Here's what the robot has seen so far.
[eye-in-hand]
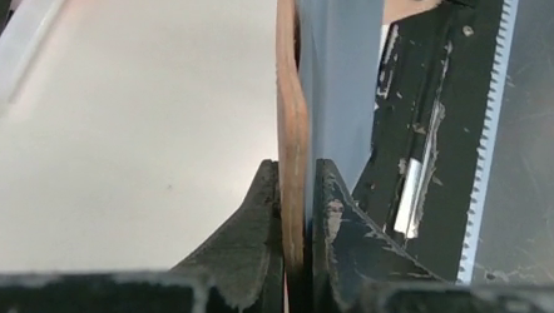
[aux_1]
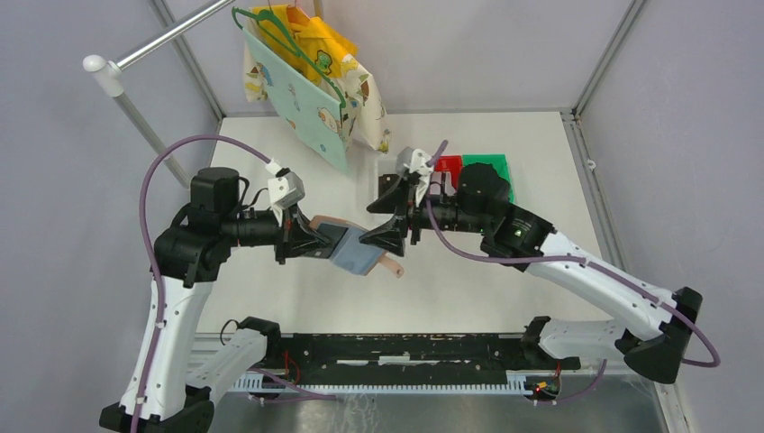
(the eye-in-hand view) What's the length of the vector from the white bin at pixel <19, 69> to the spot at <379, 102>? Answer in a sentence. From the white bin at pixel <19, 69> to the spot at <379, 102> it is 0.312 m.
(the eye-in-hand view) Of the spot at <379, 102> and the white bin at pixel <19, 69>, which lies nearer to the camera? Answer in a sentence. For the spot at <379, 102> versus the white bin at pixel <19, 69>, closer to the camera is the white bin at pixel <19, 69>.
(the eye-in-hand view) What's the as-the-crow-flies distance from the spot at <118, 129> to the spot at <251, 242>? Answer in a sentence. distance from the spot at <118, 129> to the spot at <251, 242> is roughly 0.395 m
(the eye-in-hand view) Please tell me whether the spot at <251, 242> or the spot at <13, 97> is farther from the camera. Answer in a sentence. For the spot at <251, 242> versus the spot at <13, 97>, the deeper object is the spot at <13, 97>.
